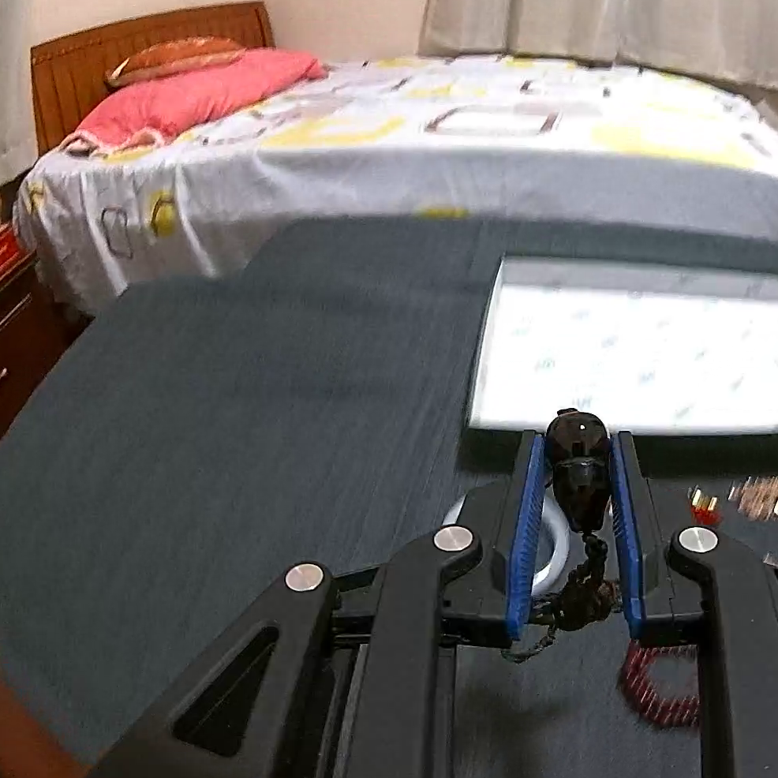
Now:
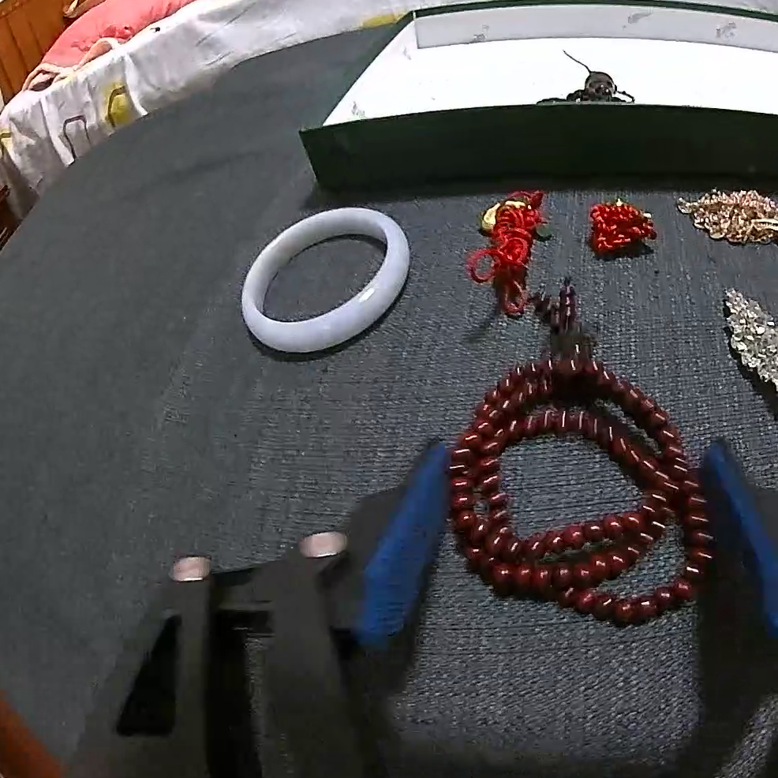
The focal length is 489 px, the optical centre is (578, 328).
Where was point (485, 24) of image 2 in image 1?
[562, 274]
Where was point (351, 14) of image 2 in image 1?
[412, 197]
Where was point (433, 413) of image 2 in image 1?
[601, 643]
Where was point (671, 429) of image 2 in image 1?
hidden
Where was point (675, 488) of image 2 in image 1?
hidden
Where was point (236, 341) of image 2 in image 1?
hidden
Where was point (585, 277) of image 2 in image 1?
hidden
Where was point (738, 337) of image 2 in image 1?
hidden
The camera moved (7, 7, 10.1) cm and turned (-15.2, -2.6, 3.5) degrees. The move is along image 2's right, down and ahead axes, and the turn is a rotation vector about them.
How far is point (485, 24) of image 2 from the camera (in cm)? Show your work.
Match in image 1: (562, 274)
Lens distortion: too large to triangulate
Estimated depth ≈ 32.0 cm
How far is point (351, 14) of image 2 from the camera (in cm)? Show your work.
Match in image 1: (412, 197)
Lens distortion: too large to triangulate
Estimated depth ≈ 47.5 cm
